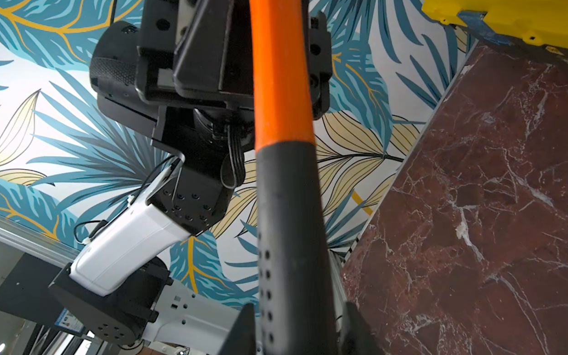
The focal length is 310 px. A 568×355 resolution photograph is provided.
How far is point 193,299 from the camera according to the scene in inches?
18.08

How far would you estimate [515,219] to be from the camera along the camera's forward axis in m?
0.385

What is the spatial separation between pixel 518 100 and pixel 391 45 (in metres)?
0.295

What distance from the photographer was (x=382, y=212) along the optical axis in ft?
2.179

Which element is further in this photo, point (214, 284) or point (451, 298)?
point (214, 284)

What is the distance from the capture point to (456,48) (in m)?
0.668

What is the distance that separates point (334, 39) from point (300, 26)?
623 mm

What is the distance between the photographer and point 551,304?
318 mm

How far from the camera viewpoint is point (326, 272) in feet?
0.244

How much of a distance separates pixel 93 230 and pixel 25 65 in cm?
35.7

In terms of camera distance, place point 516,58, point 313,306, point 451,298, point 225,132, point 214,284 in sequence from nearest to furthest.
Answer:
point 313,306 < point 225,132 < point 451,298 < point 516,58 < point 214,284

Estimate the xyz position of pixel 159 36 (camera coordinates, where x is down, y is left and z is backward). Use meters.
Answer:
(-0.065, 0.061, -0.148)

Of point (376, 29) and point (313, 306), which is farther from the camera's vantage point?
point (376, 29)

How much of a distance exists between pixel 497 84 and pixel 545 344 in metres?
0.365

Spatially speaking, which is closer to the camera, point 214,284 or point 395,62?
point 395,62

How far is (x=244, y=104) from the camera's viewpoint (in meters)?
0.152

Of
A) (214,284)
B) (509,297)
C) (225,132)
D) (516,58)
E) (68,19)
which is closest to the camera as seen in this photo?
(225,132)

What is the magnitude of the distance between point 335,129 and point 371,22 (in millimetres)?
234

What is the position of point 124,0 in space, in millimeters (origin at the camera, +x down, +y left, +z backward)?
(-329, 317, -593)

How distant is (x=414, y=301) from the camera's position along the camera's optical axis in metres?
0.489

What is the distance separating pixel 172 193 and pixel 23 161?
630mm

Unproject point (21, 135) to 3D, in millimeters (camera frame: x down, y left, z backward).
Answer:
(-87, 554, -669)

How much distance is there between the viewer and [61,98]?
0.648 m
